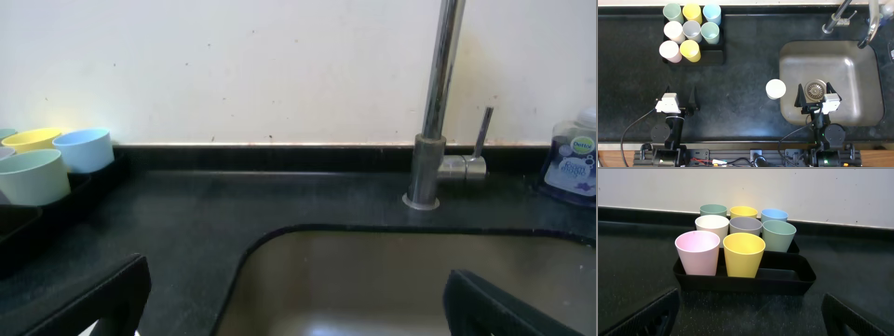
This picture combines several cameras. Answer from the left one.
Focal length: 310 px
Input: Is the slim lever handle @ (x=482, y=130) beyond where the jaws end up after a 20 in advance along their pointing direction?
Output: No.
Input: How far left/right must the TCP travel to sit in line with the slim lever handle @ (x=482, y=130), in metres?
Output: Maybe 0.197 m right.
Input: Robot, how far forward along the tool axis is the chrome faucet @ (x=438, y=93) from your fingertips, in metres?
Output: About 0.269 m along the axis.
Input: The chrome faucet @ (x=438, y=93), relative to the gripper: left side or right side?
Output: My answer: right.
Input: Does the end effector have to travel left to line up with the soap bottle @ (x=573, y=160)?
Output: No.
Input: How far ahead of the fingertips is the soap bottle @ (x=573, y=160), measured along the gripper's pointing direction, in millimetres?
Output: About 257 mm.
